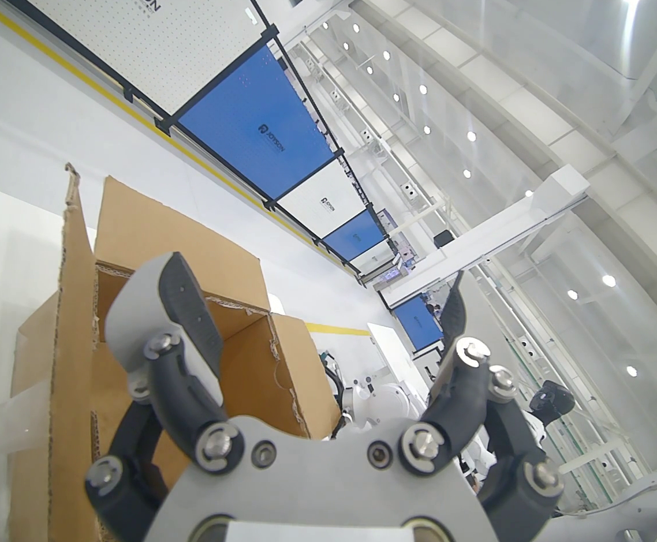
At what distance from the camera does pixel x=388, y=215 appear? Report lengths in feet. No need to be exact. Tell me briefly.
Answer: Roughly 21 ft from the viewpoint.
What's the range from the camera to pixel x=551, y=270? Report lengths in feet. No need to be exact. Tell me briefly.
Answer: I'd say 18 ft.
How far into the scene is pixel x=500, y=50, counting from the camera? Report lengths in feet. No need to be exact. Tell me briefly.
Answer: I'd estimate 14 ft.
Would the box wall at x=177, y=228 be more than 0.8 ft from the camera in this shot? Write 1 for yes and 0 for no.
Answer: 1
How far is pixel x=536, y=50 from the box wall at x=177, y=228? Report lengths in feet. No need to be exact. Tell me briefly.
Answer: 19 ft
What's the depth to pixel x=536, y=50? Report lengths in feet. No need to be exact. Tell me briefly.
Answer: The depth is 12 ft.
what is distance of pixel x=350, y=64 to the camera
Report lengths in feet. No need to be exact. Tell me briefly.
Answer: Pixel x=350, y=64 sits about 21 ft away.
